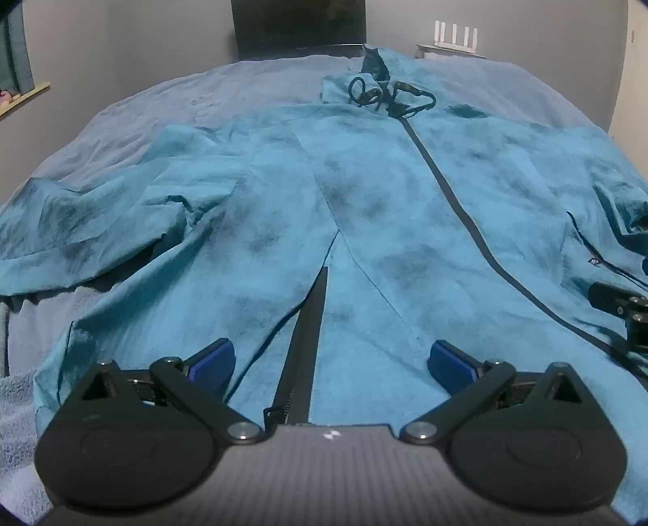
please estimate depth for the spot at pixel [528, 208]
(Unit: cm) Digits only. 29.9
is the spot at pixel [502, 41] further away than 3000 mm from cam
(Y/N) N
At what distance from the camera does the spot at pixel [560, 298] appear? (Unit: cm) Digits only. 20.2
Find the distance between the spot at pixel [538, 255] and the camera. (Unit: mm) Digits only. 258
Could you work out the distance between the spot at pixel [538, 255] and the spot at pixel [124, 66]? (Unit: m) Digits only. 2.668
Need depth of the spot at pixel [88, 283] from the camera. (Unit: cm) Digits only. 23.8
